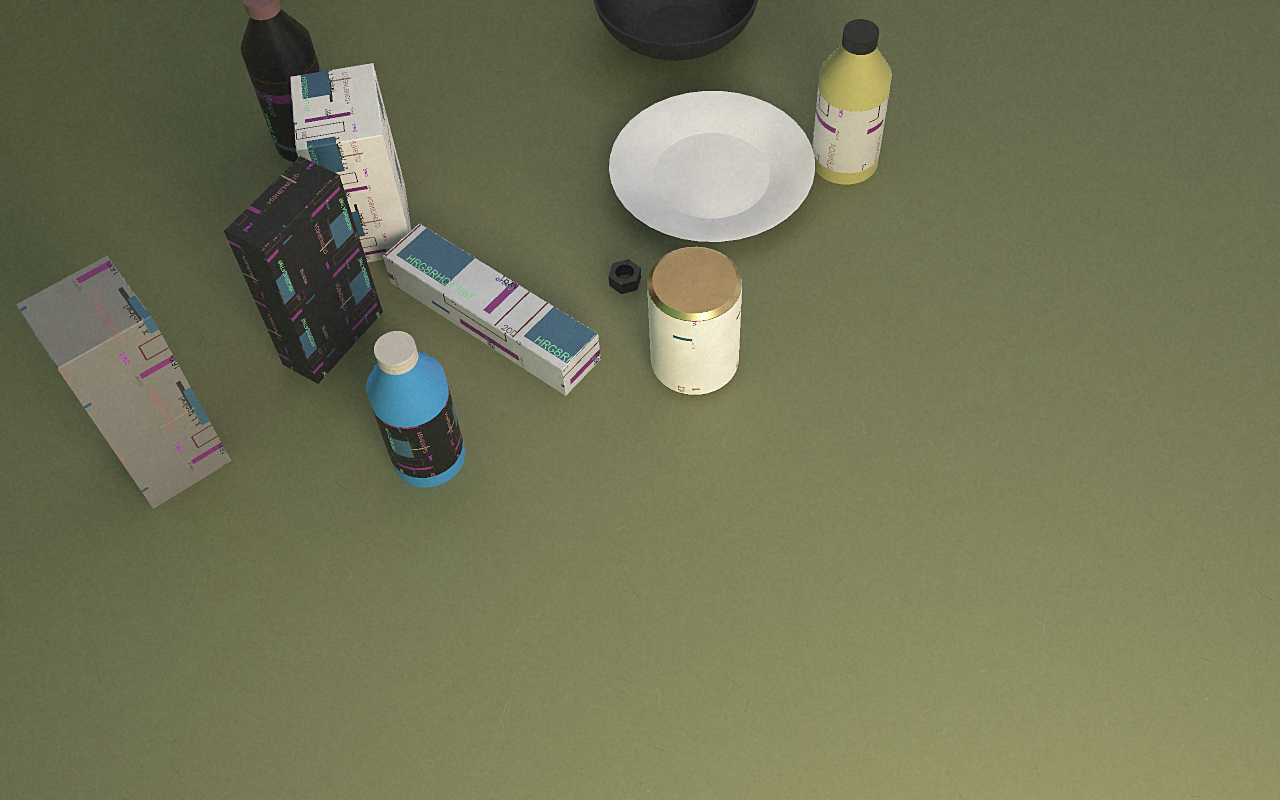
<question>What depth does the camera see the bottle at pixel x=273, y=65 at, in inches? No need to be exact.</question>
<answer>approx. 47 inches</answer>
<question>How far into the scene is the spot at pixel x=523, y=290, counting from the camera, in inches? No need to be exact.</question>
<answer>approx. 45 inches</answer>
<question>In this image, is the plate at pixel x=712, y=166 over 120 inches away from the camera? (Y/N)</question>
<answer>N</answer>
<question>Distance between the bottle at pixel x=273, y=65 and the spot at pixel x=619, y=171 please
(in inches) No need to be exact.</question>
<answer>approx. 13 inches</answer>
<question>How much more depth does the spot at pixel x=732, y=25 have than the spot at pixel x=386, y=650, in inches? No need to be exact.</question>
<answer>approx. 14 inches</answer>
